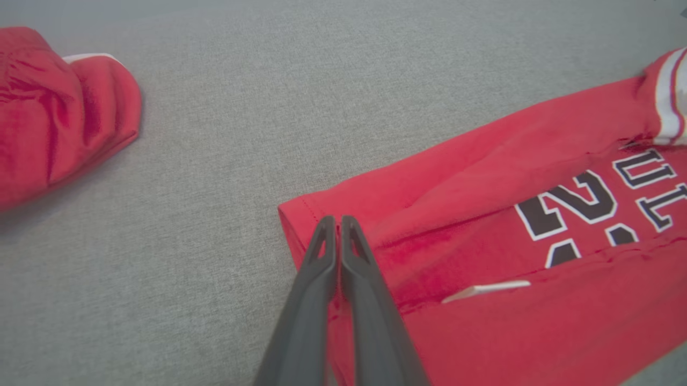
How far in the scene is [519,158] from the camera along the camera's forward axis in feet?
0.552

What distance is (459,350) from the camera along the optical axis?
12.2cm

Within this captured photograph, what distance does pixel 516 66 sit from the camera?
242 mm

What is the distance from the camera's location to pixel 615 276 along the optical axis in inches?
5.84

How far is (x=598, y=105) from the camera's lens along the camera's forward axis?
206 millimetres

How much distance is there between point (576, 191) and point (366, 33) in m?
0.221

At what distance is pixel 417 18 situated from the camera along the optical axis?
0.284m

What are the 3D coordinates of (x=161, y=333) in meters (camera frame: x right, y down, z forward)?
(-0.088, 0.071, 0.125)

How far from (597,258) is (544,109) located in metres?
0.112

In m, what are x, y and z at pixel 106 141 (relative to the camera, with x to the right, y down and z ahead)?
(-0.146, -0.028, 0.159)

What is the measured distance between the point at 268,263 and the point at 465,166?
5.15 inches

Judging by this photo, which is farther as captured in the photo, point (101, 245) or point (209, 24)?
point (209, 24)

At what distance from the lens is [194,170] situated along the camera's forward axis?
6.55 inches

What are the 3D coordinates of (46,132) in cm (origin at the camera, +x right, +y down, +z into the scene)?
(-16.8, -3.1, 14.2)

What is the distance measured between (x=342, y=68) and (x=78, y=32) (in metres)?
0.281

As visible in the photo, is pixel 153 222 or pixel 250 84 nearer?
pixel 153 222

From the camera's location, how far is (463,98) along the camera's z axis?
213 mm

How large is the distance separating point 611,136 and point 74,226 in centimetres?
35.7

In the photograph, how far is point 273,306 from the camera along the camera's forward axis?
0.439 ft

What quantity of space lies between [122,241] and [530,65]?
13.64 inches

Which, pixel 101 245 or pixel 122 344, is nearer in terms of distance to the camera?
pixel 122 344

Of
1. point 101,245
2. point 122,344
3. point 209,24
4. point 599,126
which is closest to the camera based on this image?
point 122,344

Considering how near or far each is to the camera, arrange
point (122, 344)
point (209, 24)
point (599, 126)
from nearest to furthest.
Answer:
point (122, 344), point (599, 126), point (209, 24)
